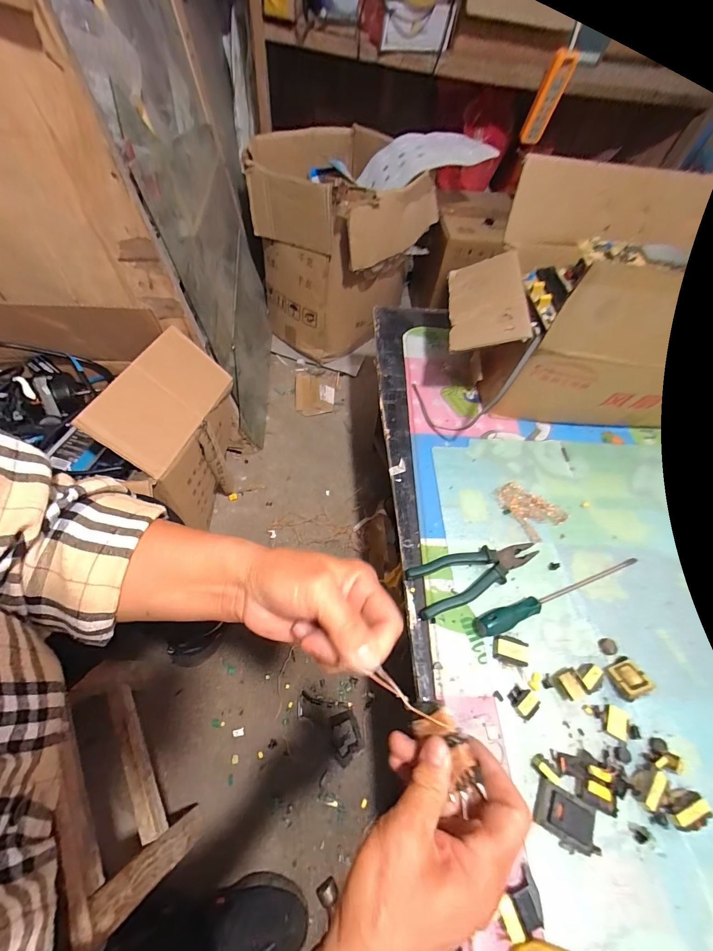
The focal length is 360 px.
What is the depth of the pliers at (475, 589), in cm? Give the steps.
Opposite edges: (420, 618), (538, 551)
Physical size across the view ≈ 19.5 cm
Apparent size = sqrt((538 - 420)^2 + (618 - 551)^2) = 136 px
Depth = focal length * physical size / apparent size = 360 * 19.5 / 136 = 51.6 cm
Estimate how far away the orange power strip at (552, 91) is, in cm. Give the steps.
Opposite edges: (571, 50), (523, 145)
Physical size across the view ≈ 30.7 cm
Apparent size = sqrt((571 - 523)^2 + (145 - 50)^2) = 106 px
Depth = focal length * physical size / apparent size = 360 * 30.7 / 106 = 104.3 cm
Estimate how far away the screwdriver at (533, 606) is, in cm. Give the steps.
Opposite edges: (478, 635), (633, 558)
Physical size across the view ≈ 24.5 cm
Apparent size = sqrt((633 - 478)^2 + (635 - 558)^2) = 173 px
Depth = focal length * physical size / apparent size = 360 * 24.5 / 173 = 51.0 cm
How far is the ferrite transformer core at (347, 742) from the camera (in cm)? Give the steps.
Opposite edges: (340, 711), (349, 763)
Physical size across the view ≈ 9.4 cm
Apparent size = sqrt((349 - 340)^2 + (763 - 711)^2) = 53 px
Depth = focal length * physical size / apparent size = 360 * 9.4 / 53 = 63.8 cm
